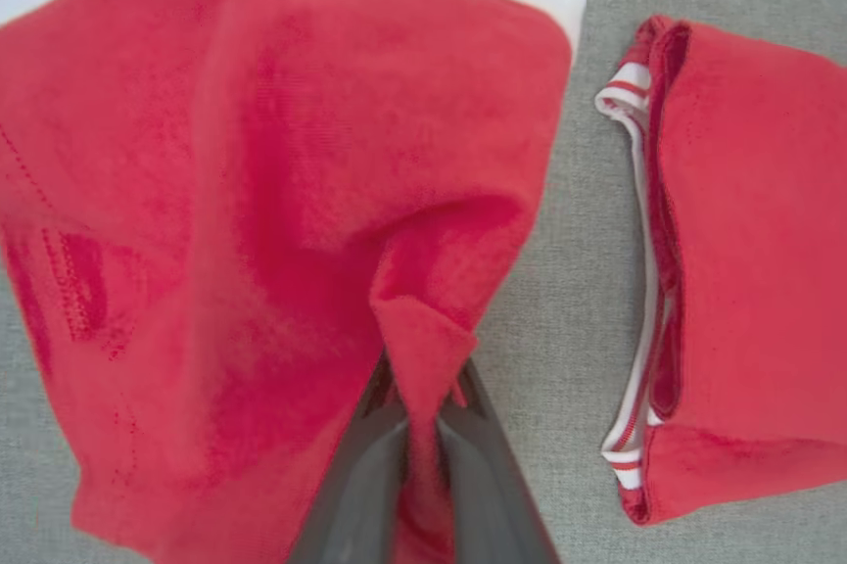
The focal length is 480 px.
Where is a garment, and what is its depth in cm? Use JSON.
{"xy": [839, 361], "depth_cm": 16.6}
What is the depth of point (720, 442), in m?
0.182
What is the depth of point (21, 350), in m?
0.180
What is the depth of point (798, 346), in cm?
16.2
